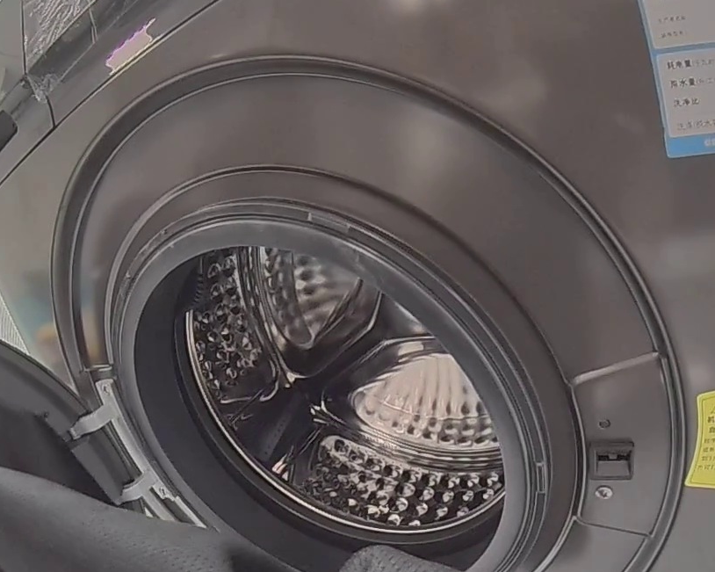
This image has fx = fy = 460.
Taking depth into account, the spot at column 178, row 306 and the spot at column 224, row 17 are two hundred thirty-six millimetres apart.
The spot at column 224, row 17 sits one hundred ninety-five millimetres from the camera.
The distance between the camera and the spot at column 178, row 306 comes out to three hundred sixty-five millimetres.
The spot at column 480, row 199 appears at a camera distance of one hundred eighty-six millimetres.
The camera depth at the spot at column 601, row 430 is one hundred ninety-five millimetres.
